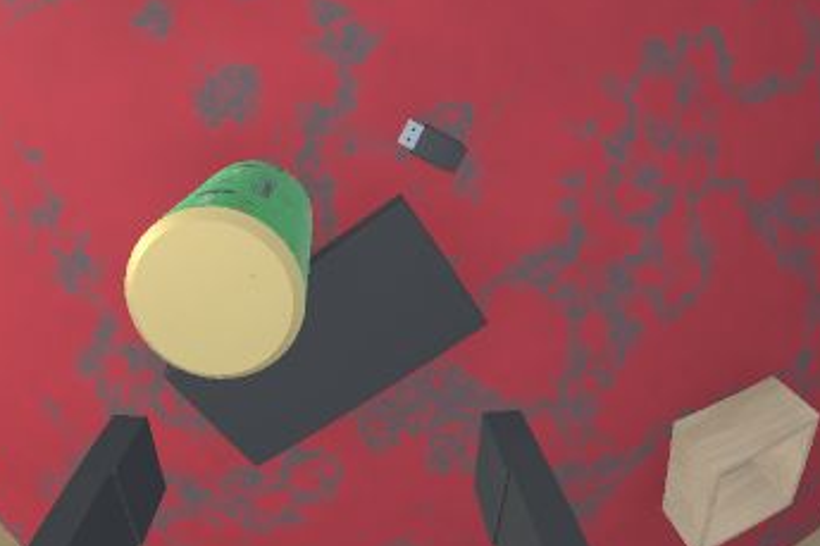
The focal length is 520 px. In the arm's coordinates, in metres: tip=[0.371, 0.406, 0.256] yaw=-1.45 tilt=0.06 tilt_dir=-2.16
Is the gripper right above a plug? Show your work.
Plug: at (432, 146)
Where the gripper would land: (319, 229)
Gap right in the picture ≈ 0.063 m
Gap up in the picture ≈ 0.047 m
Picture right, in the arm's axes = (cos(yaw), sin(yaw)) = (cos(-1.45), sin(-1.45)) = (0.121, -0.993)
Picture up, in the arm's axes = (-sin(yaw), cos(yaw)) = (0.993, 0.121)
Move = gap right × picture right + gap up × picture up = 0.063 × (0.121, -0.993) + 0.047 × (0.993, 0.121) = (0.054, -0.057) m
Target = tip + move = (0.371, 0.406) + (0.054, -0.057) = (0.425, 0.349) m
Length of the move = √(0.054² + (-0.057)²) = 0.079 m
Lined up (within 0.02 m)? 0.079 ≥ 0.02, so no
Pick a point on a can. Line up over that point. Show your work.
Can: at (225, 273)
Where the gripper would land: (319, 229)
Gap right in the picture ≈ -0.030 m
Gap up in the picture ≈ 0.020 m (measured in the arm's xy plane; from this camera angle, the point appears below the landing spot)
Picture right, in the arm's axes = (cos(yaw), sin(yaw)) = (cos(-1.45), sin(-1.45)) = (0.121, -0.993)
Picture up, in the arm's axes = (-sin(yaw), cos(yaw)) = (0.993, 0.121)
Move = gap right × picture right + gap up × picture up = -0.030 × (0.121, -0.993) + 0.020 × (0.993, 0.121) = (0.016, 0.032) m
Target = tip + move = (0.371, 0.406) + (0.016, 0.032) = (0.387, 0.438) m
Length of the move = √(0.016² + 0.032²) = 0.036 m
Lined up before moving (within 0.02 m)? 0.036 ≥ 0.02, so no
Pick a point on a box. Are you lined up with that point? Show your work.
Box: at (346, 337)
Where the gripper would land: (319, 229)
Gap right in the picture ≈ 0.013 m
Gap up in the picture ≈ -0.058 m
Picture right, in the arm's axes = (cos(yaw), sin(yaw)) = (cos(-1.45), sin(-1.45)) = (0.121, -0.993)
Picture up, in the arm's axes = (-sin(yaw), cos(yaw)) = (0.993, 0.121)
Move = gap right × picture right + gap up × picture up = 0.013 × (0.121, -0.993) + (-0.058) × (0.993, 0.121) = (-0.056, -0.020) m
Target = tip + move = (0.371, 0.406) + (-0.056, -0.020) = (0.315, 0.386) m
Length of the move = √((-0.056)² + (-0.020)²) = 0.059 m
Lined up (within 0.02 m)? 0.059 ≥ 0.02, so no
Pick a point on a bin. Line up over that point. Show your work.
Bin: at (725, 447)
Where the gripper would land: (319, 229)
Gap right in the picture ≈ 0.303 m
Gap up in the picture ≈ -0.164 m
Picture right, in the arm's axes = (cos(yaw), sin(yaw)) = (cos(-1.45), sin(-1.45)) = (0.121, -0.993)
Picture up, in the arm's axes = (-sin(yaw), cos(yaw)) = (0.993, 0.121)
Move = gap right × picture right + gap up × picture up = 0.303 × (0.121, -0.993) + (-0.164) × (0.993, 0.121) = (-0.126, -0.321) m
Target = tip + move = (0.371, 0.406) + (-0.126, -0.321) = (0.245, 0.085) m
Length of the move = √((-0.126)² + (-0.321)²) = 0.345 m
Lined up before moving (within 0.02 m)? 0.345 ≥ 0.02, so no
